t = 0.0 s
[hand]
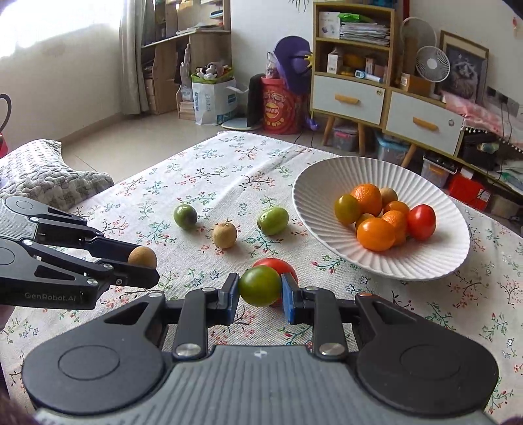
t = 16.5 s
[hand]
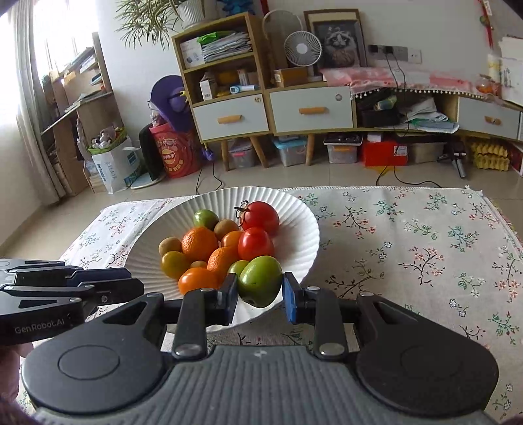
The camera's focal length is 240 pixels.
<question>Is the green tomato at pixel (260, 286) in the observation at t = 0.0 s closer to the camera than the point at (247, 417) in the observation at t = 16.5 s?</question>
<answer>No</answer>
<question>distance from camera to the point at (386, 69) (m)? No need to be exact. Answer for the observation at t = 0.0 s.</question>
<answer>About 0.9 m</answer>
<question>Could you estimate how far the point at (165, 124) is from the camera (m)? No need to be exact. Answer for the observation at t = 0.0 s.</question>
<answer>About 1.7 m</answer>
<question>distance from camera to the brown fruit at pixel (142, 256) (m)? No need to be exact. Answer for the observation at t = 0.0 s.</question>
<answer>About 0.2 m</answer>
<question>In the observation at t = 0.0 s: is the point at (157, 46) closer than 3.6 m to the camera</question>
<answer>Yes</answer>
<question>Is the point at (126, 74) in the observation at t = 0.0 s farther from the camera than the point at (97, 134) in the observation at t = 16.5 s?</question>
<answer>Yes</answer>
